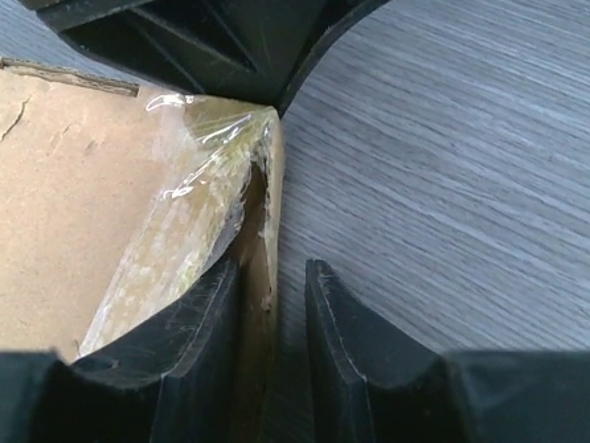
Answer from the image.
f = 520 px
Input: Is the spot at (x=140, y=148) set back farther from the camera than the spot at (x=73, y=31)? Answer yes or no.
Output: yes
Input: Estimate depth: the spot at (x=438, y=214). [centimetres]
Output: approximately 15.6 centimeters
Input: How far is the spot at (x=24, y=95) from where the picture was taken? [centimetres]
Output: approximately 18.1 centimeters
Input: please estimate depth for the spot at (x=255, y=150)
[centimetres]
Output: approximately 13.8 centimeters
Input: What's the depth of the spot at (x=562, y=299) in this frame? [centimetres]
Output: approximately 14.3 centimeters
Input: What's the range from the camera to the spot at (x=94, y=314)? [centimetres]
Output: approximately 14.9 centimeters
